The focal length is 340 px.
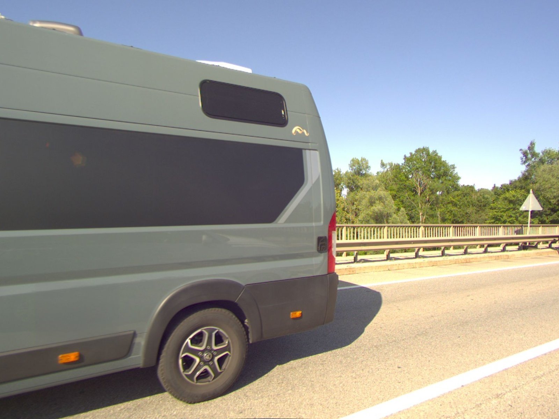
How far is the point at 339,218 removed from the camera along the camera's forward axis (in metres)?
3.43

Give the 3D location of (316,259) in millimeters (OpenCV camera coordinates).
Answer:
(351, 458, 3242)

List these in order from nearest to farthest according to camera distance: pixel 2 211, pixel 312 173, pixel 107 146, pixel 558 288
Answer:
pixel 2 211
pixel 107 146
pixel 312 173
pixel 558 288

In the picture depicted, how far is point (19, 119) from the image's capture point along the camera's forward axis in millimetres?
2041

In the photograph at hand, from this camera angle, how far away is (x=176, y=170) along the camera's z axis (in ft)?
8.36

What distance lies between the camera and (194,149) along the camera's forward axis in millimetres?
2650

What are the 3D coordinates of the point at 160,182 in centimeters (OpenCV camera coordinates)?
(-88, -19, 252)

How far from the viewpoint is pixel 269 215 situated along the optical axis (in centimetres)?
294

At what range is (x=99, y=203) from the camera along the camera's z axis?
2.29m

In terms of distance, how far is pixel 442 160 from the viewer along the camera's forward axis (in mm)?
73834

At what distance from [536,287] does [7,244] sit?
8.92m

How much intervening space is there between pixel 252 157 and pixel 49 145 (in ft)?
4.69

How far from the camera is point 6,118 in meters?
2.03

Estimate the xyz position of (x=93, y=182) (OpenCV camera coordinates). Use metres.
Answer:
(-1.24, -0.17, 2.26)

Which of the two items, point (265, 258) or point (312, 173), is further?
point (312, 173)

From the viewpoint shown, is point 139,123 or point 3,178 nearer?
point 3,178

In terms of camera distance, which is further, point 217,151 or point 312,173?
point 312,173

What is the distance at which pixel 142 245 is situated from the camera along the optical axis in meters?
2.38

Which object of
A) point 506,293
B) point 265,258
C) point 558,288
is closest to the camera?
point 265,258

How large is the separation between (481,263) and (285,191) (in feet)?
32.8

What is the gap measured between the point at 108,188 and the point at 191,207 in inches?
22.9

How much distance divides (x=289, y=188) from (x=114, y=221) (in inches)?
58.8

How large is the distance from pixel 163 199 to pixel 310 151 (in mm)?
1449
